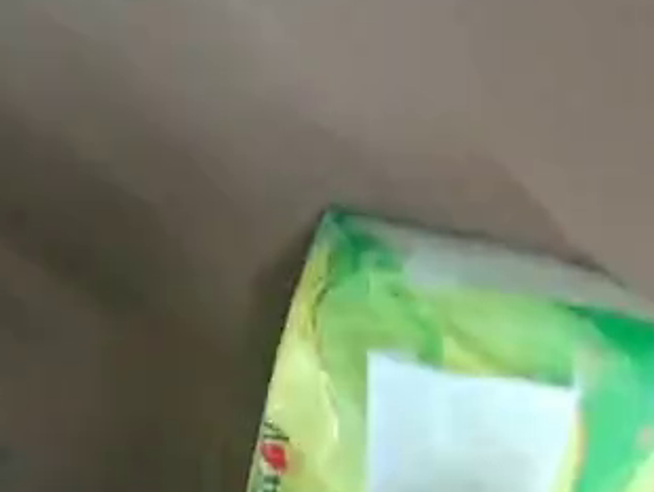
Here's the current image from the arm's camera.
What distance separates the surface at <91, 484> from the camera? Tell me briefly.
The camera depth at the surface at <91, 484> is 22 cm.
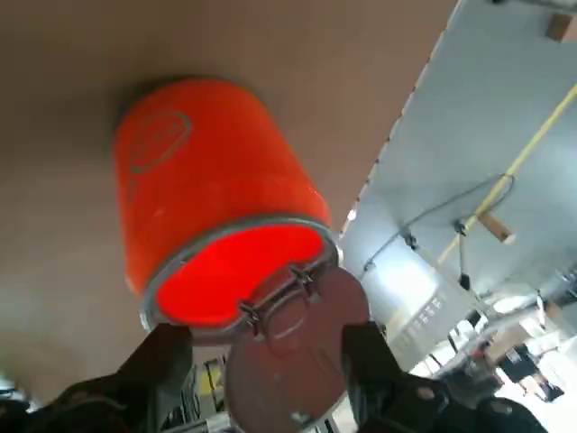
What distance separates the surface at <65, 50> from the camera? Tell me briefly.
The camera depth at the surface at <65, 50> is 29 cm.
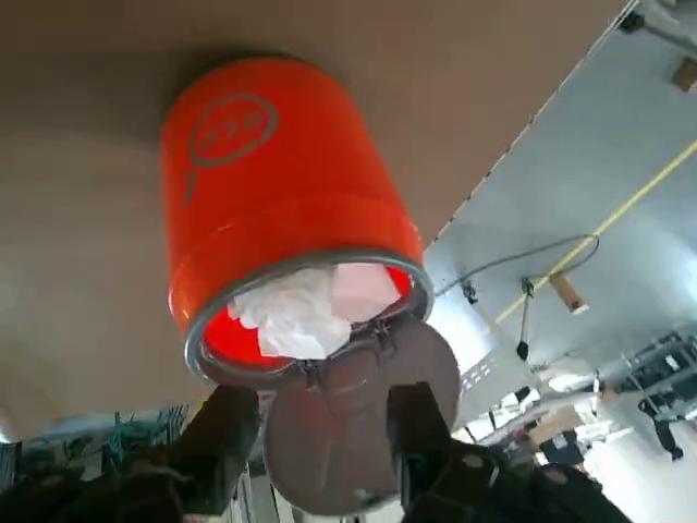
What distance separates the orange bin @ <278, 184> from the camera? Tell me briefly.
The camera depth at the orange bin @ <278, 184> is 24 cm.
